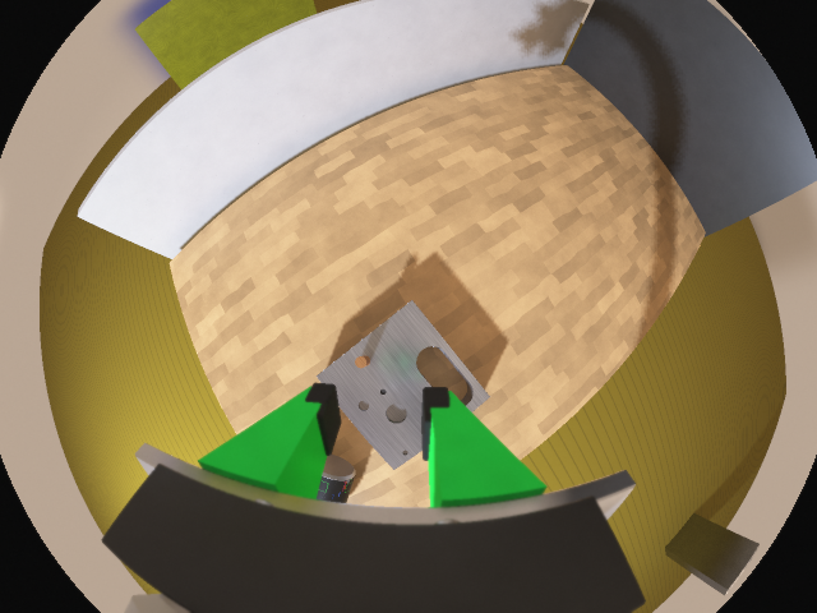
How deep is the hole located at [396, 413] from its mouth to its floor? roughly 9mm
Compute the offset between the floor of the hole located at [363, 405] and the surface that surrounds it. roughly 5mm
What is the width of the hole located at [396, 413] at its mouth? roughly 29mm
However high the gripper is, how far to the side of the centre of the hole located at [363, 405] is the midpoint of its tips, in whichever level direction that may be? roughly 85mm
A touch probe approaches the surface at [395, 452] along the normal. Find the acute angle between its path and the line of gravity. roughly 0°
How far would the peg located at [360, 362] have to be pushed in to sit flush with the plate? roughly 33mm
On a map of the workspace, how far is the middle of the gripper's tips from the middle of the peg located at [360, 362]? roughly 52mm
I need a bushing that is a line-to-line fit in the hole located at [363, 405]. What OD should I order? roughly 15mm
